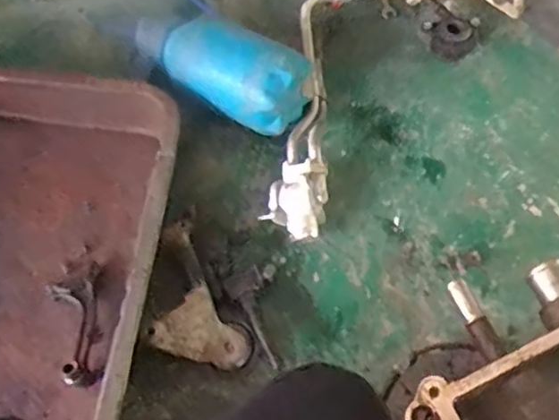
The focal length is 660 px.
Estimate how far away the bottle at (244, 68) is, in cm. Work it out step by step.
Edge pixels: (167, 37), (306, 107)
True size ≈ 23.5 cm
Size in the image = √((306 − 167)² + (107 − 37)²) = 156 px
Depth = focal length × true size ÷ size in the image = 660 × 23.5 ÷ 156 = 99.4 cm
